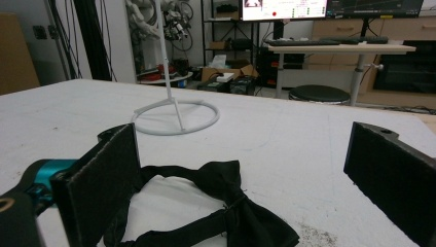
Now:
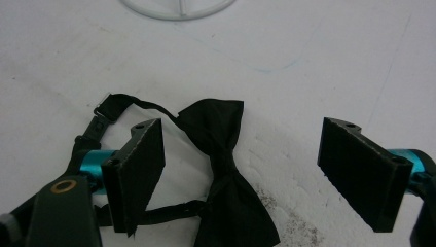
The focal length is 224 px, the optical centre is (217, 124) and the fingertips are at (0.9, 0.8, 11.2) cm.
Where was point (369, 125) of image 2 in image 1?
[333, 165]
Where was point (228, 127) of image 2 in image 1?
[231, 171]
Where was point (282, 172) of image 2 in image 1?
[282, 201]
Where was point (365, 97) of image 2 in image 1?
[322, 152]
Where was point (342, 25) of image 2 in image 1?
[289, 123]
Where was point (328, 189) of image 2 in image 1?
[323, 205]
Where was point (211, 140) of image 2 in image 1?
[221, 179]
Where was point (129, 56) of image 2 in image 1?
[146, 154]
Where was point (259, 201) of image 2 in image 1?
[271, 214]
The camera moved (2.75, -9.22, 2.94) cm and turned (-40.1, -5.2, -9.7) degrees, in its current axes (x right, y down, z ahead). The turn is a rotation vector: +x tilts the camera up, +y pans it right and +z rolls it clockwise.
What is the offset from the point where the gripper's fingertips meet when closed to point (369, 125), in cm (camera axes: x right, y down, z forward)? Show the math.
Match in image 1: (333, 165)
Lens distortion: small
Corrected for the turn = (333, 165) rotated by (40.1, 5.2, 9.7) degrees = (379, 21)
Shift in y = 21 − 125 = -104 px
Pixels from centre = 21 − 124 = -103 px
Depth = (focal length × move down − pixels from centre × move ahead) / shift = (224 × (-9.22) − (-103) × 2.94) / (-104) = (-2065.28 − (-302.82)) / (-104) = -1762.46 / (-104) = 16.9 cm
Right of the camera ≈ 11.6 cm
Down from the camera ≈ 0.1 cm
Offset = (right, down, depth) − fingertips = (11.6, 0.1, 16.9) − (0.9, 0.8, 11.2) = (10.7, -0.7, 5.7) cm
Is that point where the fingertips would close? no
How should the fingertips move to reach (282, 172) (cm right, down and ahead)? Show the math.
Match in image 1: (282, 201)
Lens distortion: small
Corrected for the turn = (282, 201) rotated by (40.1, 5.2, 9.7) degrees = (305, 50)
Shift in y = 50 − 172 = -122 px
Pixels from centre = 50 − 124 = -74 px
Depth = (focal length × move down − pixels from centre × move ahead) / shift = (224 × (-9.22) − (-74) × 2.94) / (-122) = (-2065.28 − (-217.56)) / (-122) = -1847.72 / (-122) = 15.1 cm
Right of the camera = (x − centre x) × depth / focal length = (282 − 217) × 15.1 / 224 = 4.4 cm
Down from the camera = (y − centre y) × depth / focal length = (172 − 124) × 15.1 / 224 = 3.2 cm
Offset = (right, down, depth) − fingertips = (4.4, 3.2, 15.1) − (0.9, 0.8, 11.2) = (3.5, 2.4, 3.9) cm
Is that point where the fingertips would close? no
